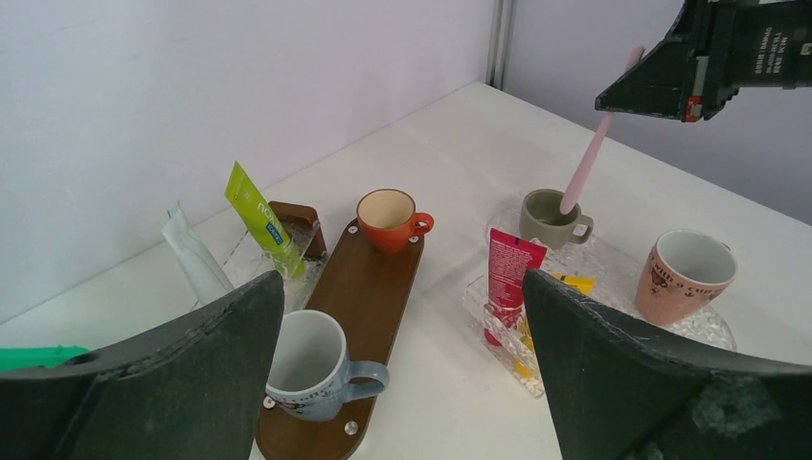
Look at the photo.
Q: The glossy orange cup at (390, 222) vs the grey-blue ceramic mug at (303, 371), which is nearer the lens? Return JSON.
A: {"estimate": "grey-blue ceramic mug"}
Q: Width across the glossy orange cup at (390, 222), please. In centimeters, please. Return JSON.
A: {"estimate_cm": 6.5}
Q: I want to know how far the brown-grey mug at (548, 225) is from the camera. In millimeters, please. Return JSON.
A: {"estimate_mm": 461}
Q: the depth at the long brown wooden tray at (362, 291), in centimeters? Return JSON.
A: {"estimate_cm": 44.9}
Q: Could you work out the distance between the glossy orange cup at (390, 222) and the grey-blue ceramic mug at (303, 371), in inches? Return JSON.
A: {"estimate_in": 7.6}
